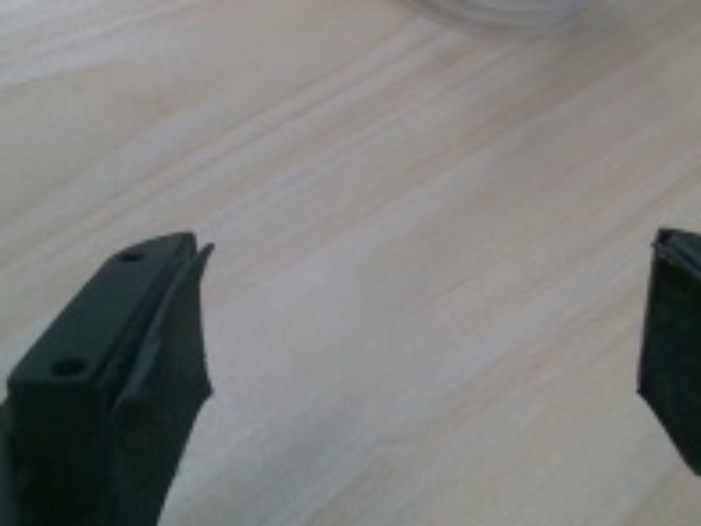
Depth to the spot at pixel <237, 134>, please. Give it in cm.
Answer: Approximately 18.3 centimetres.
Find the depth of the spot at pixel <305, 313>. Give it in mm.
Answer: About 163 millimetres from the camera.
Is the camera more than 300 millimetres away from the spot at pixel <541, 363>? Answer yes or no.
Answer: No
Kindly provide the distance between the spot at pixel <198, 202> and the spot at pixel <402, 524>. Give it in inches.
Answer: Around 3.1 inches, point to point.
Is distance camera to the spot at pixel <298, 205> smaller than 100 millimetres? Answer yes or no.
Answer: No
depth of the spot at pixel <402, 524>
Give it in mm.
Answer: Its depth is about 145 millimetres.
